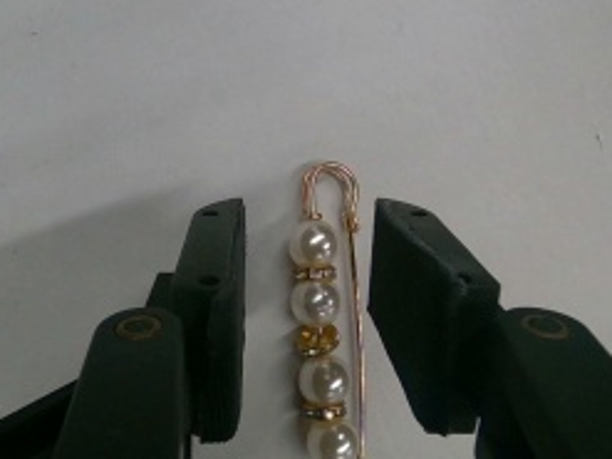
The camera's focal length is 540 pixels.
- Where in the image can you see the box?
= No box in this image
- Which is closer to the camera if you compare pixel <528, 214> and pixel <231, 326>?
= pixel <231, 326>
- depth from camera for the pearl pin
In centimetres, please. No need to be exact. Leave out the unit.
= 12
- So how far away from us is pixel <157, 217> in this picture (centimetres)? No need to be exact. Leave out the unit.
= 11
